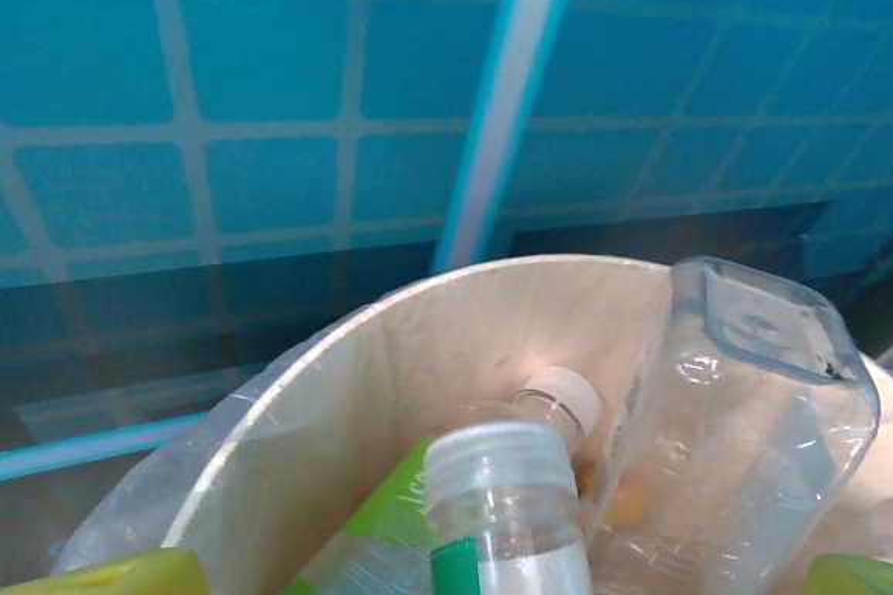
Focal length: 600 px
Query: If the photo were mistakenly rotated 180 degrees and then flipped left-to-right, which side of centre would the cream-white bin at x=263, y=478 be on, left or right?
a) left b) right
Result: a)
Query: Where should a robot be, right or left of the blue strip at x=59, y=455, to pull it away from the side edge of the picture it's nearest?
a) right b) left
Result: a)
